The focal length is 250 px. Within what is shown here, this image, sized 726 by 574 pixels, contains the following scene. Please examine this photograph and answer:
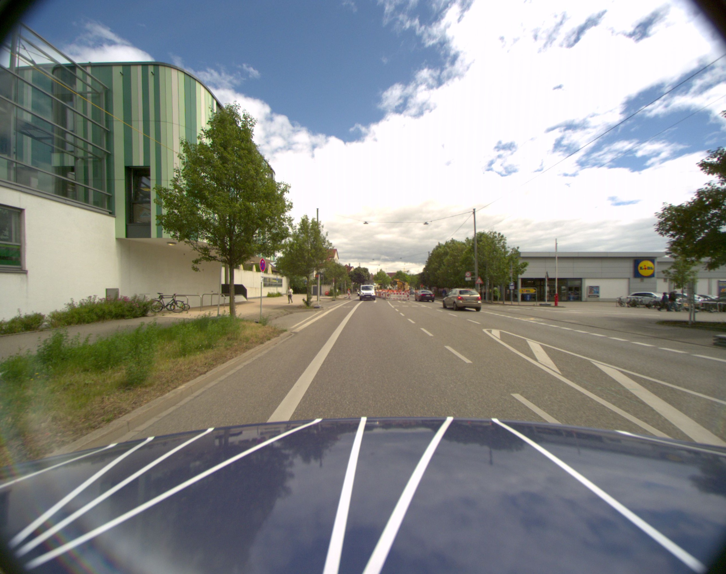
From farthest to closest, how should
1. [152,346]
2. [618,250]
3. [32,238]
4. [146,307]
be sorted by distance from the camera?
1. [618,250]
2. [146,307]
3. [32,238]
4. [152,346]

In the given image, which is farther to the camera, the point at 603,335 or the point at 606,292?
the point at 606,292

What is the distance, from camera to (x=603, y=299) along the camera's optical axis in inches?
1395

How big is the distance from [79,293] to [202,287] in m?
7.43

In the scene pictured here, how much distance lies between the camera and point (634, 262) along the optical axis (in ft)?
116

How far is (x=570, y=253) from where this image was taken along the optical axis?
34.4 m

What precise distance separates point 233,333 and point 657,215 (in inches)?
783

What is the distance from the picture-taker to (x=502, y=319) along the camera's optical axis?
538 inches

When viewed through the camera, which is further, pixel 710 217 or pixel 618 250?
pixel 618 250

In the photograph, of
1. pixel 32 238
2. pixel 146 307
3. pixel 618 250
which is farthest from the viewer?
pixel 618 250

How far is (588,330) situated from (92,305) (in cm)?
1983

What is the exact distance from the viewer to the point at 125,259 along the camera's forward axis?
12.0 m

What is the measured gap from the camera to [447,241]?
4546cm

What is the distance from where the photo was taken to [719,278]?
35623 mm

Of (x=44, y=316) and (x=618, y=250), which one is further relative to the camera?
(x=618, y=250)

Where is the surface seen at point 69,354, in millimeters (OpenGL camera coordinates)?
(-5632, -1227, -4874)

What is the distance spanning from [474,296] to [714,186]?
11810mm

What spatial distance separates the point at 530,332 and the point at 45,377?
12.3 metres

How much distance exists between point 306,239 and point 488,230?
20.3 m

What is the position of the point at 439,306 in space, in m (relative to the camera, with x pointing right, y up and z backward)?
(6.65, -1.45, -22.74)

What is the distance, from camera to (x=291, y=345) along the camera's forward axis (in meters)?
7.69

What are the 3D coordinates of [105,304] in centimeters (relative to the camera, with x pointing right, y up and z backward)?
(-1031, -59, -1014)

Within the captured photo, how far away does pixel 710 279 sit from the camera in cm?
3569
